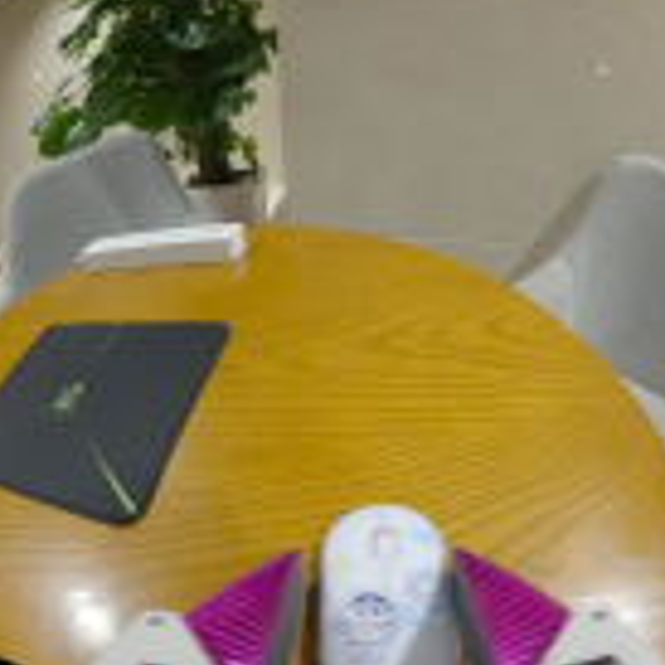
**How much distance separates the camera from the closed dark laptop at pixel (94, 410)?**
roughly 28.9cm

**How much distance separates the camera from the round wooden table at pixel (419, 366)?**
roughly 30.8cm

**How much distance separates the camera from the surface at (434, 216)?**
roughly 91.2cm

